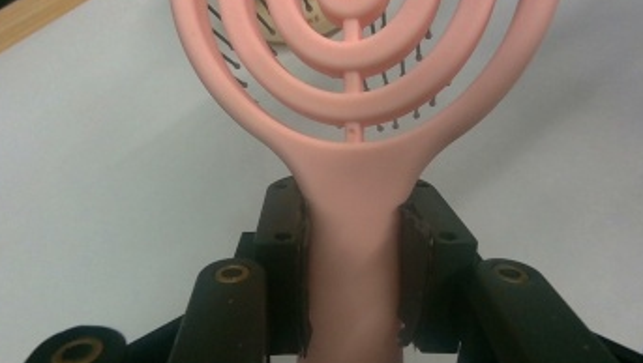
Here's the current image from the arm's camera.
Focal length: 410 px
Is there a handle in view? Yes or no?
=> Yes
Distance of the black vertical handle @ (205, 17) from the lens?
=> I can't spot any black vertical handle.
